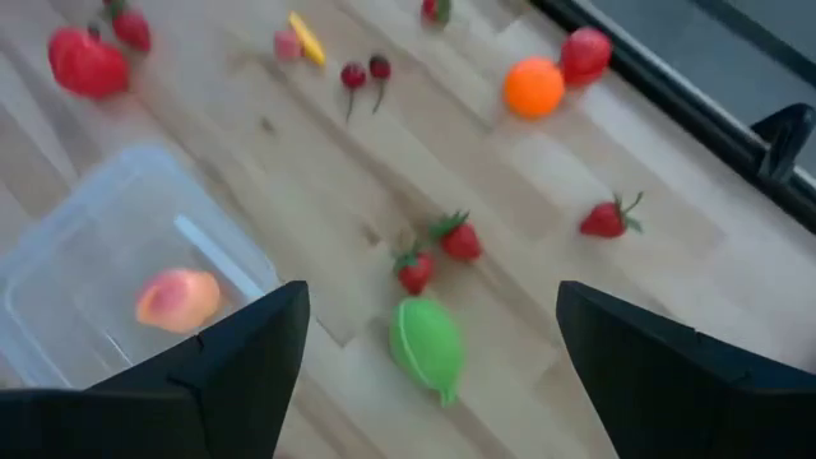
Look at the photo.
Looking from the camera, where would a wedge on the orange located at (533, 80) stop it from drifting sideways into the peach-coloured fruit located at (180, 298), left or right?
left
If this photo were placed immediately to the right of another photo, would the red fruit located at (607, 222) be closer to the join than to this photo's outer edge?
no
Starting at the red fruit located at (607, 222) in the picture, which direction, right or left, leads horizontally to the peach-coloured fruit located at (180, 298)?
left
